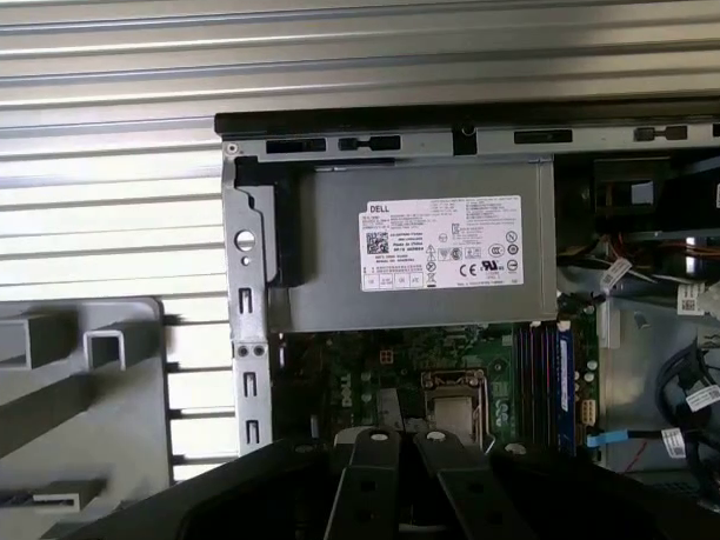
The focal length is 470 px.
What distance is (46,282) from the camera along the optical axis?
0.38 metres

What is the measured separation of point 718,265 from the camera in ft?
1.21

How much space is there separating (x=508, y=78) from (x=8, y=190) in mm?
414

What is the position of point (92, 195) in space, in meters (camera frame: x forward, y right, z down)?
(0.377, -0.218, -0.060)

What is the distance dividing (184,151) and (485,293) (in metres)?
0.27

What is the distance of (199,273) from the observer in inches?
14.92

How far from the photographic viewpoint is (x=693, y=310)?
10.36 inches

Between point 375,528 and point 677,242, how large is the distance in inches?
15.29

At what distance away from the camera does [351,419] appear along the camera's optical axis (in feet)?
1.21

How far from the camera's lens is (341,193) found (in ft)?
0.72

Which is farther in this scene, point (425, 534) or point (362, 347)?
point (362, 347)

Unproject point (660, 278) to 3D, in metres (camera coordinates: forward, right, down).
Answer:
(0.345, 0.226, 0.006)

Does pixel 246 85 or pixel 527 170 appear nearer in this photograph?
pixel 527 170

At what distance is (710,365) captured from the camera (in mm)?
385

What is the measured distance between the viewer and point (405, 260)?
22.2cm

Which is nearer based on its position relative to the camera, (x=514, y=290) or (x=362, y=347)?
(x=514, y=290)

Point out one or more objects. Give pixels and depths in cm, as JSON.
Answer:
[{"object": "motherboard", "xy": [373, 368], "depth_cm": 36.7}, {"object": "blue ram", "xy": [564, 386], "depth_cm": 34.7}, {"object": "grey box-shaped power supply", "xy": [327, 252], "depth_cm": 22.2}]

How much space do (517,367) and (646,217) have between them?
0.14 meters
